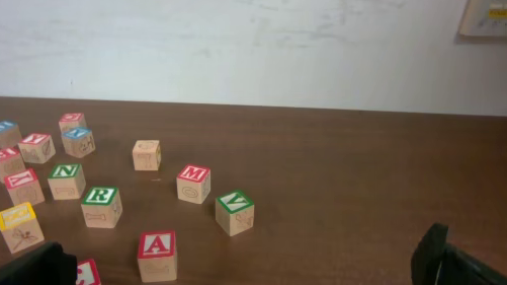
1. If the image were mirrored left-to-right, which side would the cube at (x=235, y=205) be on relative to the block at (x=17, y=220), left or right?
Left.
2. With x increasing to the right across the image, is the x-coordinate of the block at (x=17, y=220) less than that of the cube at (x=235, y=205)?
Yes.
